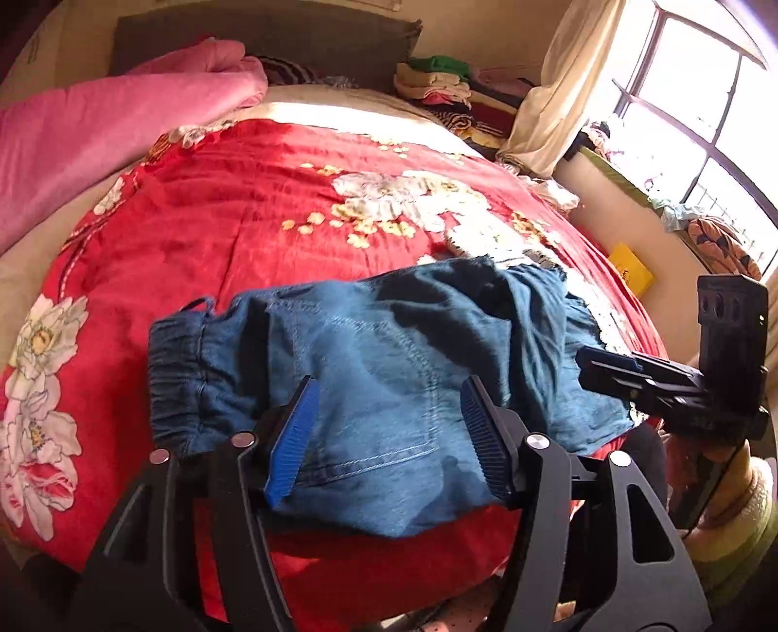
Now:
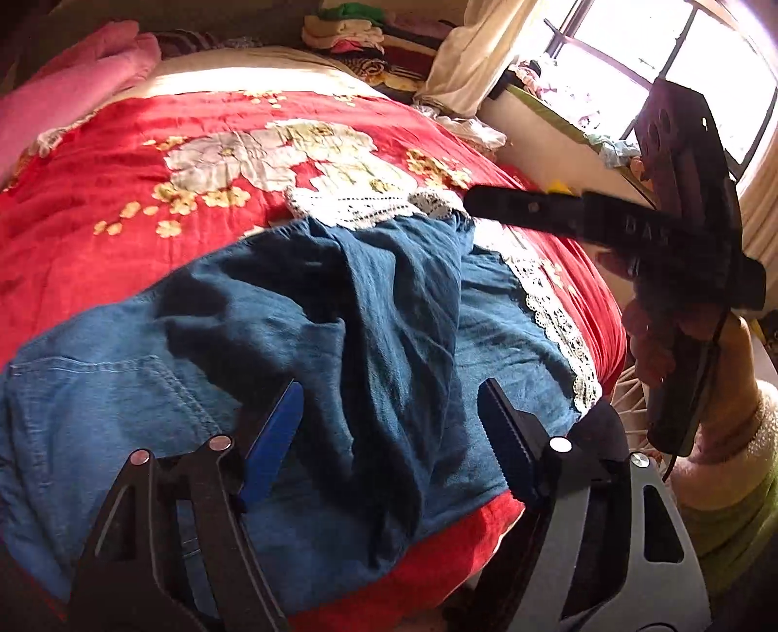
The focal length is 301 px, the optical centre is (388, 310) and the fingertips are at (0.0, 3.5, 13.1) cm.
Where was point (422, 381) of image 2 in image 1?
[547, 367]
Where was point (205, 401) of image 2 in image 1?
[427, 356]
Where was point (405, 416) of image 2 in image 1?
[539, 386]
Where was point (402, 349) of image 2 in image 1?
[536, 346]
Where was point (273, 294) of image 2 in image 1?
[468, 298]
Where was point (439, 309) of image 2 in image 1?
[556, 327]
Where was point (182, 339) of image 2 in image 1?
[410, 315]
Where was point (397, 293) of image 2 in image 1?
[531, 311]
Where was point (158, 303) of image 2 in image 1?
[378, 290]
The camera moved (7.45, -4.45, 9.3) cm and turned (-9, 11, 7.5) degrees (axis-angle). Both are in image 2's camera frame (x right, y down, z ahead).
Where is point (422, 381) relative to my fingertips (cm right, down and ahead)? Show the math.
Match in image 1: (547, 367)
Lens distortion: noticeable, but triangulation still works here
Corrected for the turn = (547, 367) rotated by (9, -11, -7.5) degrees = (480, 301)
Disparity in y = 301 − 381 = -80 px
Pixels from centre = 301 − 310 = -9 px
Depth = (focal length × move down − pixels from centre × move ahead) ÷ disparity = (301 × (-4.45) − (-9) × 9.3) ÷ (-80) = (-1339.45 − (-83.7)) ÷ (-80) = -1255.75 ÷ (-80) = 15.7 cm
Right of the camera = (x − centre x) × depth ÷ focal length = (422 − 388) × 15.7 ÷ 301 = 1.8 cm
Down from the camera = (y − centre y) × depth ÷ focal length = (381 − 310) × 15.7 ÷ 301 = 3.7 cm
Offset = (right, down, depth) − fingertips = (1.8, 3.7, 15.7) − (0.0, 3.5, 13.1) = (1.8, 0.2, 2.6) cm
Between the fingers? no
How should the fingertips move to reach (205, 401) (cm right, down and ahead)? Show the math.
Match in image 1: (427, 356)
Lens distortion: too large to triangulate
Estimated depth ≈ 11.9 cm
Right of the camera ≈ -8.7 cm
Down from the camera ≈ 4.3 cm
Offset = (right, down, depth) − fingertips = (-8.7, 4.3, 11.9) − (0.0, 3.5, 13.1) = (-8.7, 0.8, -1.2) cm
Between the fingers? no
